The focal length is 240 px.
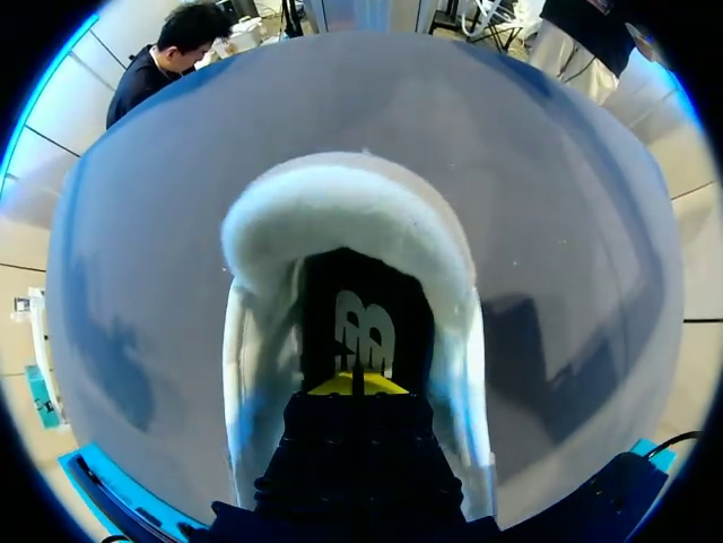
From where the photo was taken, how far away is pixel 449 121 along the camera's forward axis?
15.9cm

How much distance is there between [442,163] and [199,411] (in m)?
0.278

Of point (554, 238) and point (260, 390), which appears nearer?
point (260, 390)

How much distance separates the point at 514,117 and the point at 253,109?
252 mm

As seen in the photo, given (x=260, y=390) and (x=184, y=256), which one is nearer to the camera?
(x=260, y=390)

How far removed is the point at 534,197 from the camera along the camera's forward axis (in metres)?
0.150

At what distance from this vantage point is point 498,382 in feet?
0.457

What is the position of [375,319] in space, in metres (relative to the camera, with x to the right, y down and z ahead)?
(0.007, 0.019, 0.103)

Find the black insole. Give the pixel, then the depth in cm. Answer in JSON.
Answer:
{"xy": [367, 328], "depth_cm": 10.4}

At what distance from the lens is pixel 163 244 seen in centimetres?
15.8

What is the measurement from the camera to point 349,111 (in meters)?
0.162

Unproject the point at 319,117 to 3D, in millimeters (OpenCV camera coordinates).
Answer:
(-33, -131, 162)

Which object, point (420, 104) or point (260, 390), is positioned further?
point (420, 104)

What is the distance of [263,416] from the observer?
0.076 metres

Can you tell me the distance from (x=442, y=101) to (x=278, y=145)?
0.147 metres

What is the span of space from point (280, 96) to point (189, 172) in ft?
0.360

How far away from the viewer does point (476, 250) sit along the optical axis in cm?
14.8

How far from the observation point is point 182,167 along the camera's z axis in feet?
0.539
